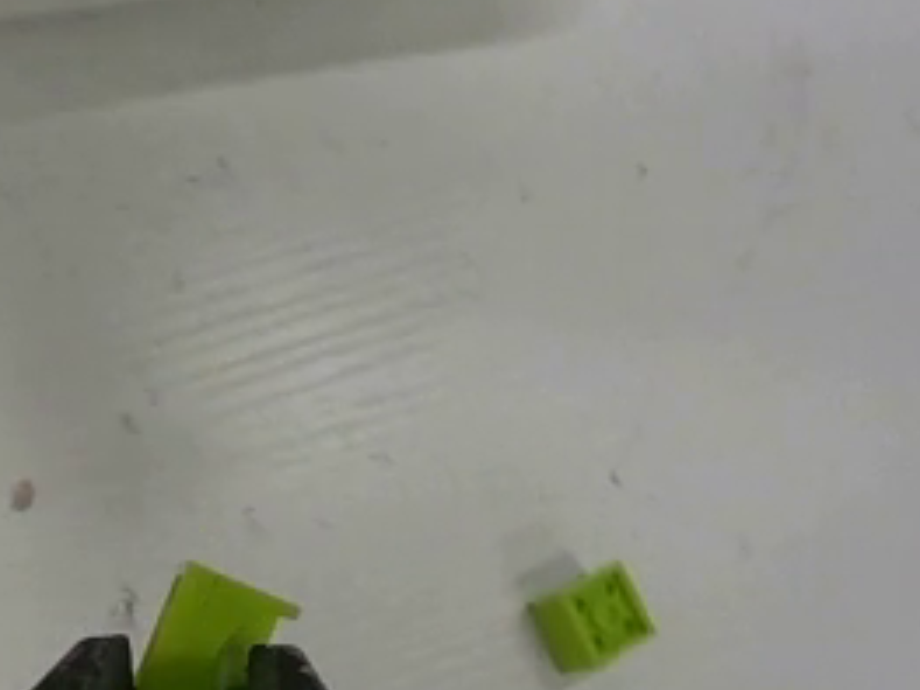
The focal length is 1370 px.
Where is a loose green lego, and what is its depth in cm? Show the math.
Pixel: (589, 614)
Endpoints: (542, 646), (642, 596)
Size in the image = sqrt((642 - 542)^2 + (646 - 596)^2) = 112 px
Real size ≈ 2.2 cm
Depth = focal length * real size / size in the image = 1370 * 2.2 / 112 = 26.9 cm
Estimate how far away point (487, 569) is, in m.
0.271
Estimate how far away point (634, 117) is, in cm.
31.2
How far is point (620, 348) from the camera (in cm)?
29.5
